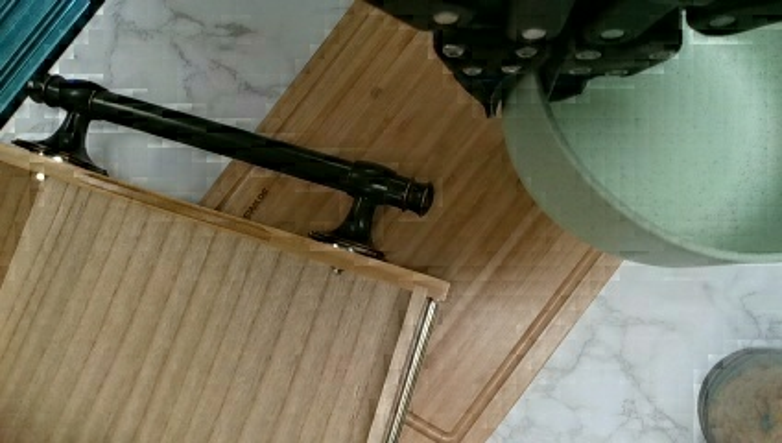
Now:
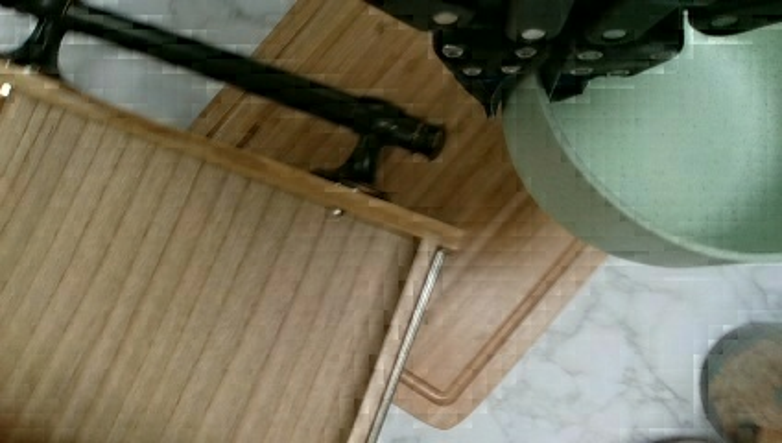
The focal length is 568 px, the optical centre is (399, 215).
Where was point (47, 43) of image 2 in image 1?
[75, 130]
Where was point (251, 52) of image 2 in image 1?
[255, 127]
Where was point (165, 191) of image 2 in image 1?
[183, 257]
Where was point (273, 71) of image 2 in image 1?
[274, 144]
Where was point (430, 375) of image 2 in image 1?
[436, 418]
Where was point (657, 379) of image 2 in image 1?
[656, 409]
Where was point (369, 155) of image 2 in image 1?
[364, 215]
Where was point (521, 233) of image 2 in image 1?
[513, 276]
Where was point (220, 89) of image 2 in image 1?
[228, 162]
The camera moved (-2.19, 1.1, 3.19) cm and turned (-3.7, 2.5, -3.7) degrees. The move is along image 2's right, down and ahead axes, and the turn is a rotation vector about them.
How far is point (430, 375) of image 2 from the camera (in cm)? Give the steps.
Match in image 1: (436, 418)
Lens distortion: small
Without the rotation = (436, 418) rotated by (3.7, -2.5, 3.7) degrees = (399, 378)
Disparity in x = 399 − 430 = -31 px
Pixels from centre = 399 − 399 = 0 px
Depth = (focal length × move right − pixels from centre × move ahead) / disparity = (568 × (-2.19) − 0 × 3.19) / (-31) = (-1243.92 − 0) / (-31) = -1243.92 / (-31) = 40.1 cm
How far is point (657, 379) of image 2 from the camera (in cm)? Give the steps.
Match in image 1: (656, 409)
Lens distortion: small
Without the rotation = (656, 409) rotated by (3.7, -2.5, 3.7) degrees = (611, 381)
Disparity in x = 611 − 657 = -46 px
Pixels from centre = 611 − 399 = 212 px
Depth = (focal length × move right − pixels from centre × move ahead) / disparity = (568 × (-2.19) − 212 × 3.19) / (-46) = (-1243.92 − 676.28) / (-46) = -1920.2 / (-46) = 41.7 cm
